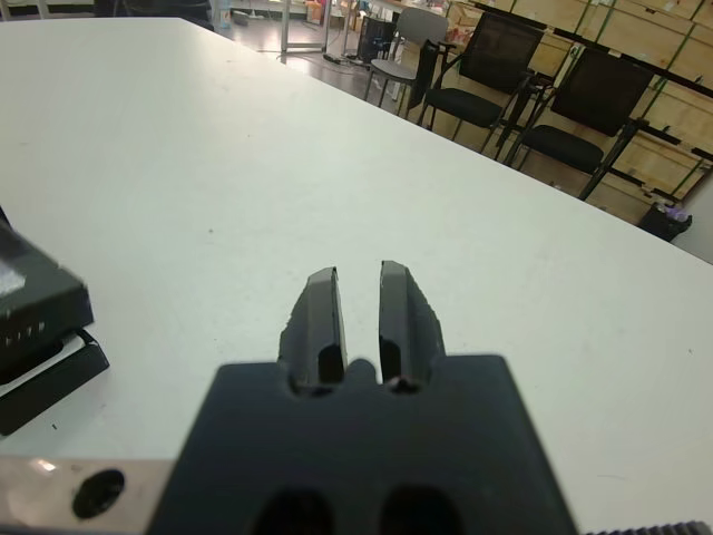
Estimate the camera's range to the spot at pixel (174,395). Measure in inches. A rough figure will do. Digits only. 7
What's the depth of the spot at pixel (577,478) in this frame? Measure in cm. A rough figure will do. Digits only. 19
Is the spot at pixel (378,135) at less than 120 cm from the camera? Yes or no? yes
